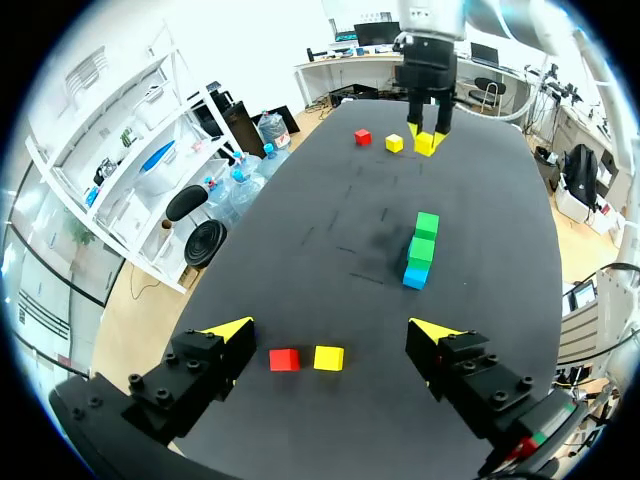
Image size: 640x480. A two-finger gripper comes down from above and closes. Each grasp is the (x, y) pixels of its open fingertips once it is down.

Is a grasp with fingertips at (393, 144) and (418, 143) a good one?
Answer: No

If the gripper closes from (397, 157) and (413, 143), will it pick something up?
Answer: No

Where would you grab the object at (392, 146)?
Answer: [[383, 141], [407, 151]]

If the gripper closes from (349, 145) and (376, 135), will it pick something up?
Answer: Yes

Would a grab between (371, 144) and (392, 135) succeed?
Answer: No

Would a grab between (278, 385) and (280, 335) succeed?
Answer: Yes

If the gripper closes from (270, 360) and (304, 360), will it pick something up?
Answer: Yes

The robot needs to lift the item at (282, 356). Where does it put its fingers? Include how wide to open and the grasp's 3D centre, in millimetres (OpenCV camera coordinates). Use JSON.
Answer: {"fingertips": [[286, 375], [289, 345]], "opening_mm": 46, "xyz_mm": [-59, 162, 259]}

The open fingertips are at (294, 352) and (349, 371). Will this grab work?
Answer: No

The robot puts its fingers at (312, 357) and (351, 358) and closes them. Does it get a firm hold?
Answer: Yes

